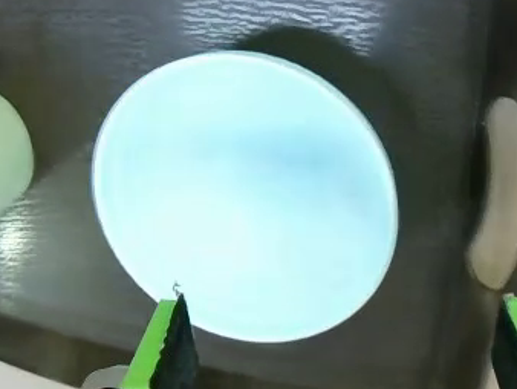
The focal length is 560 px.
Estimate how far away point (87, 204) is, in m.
0.265
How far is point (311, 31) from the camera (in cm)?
22.2
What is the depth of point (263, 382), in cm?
28.9
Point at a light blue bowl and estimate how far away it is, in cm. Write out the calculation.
Position in the image: (243, 183)
Opposite edges: (112, 110), (381, 278)
Size in pixels = √((381 − 112)² + (278 − 110)²) = 317 px
True size ≈ 11.2 cm
Distance from the camera = focal length × true size ÷ size in pixels = 560 × 11.2 ÷ 317 = 19.8 cm
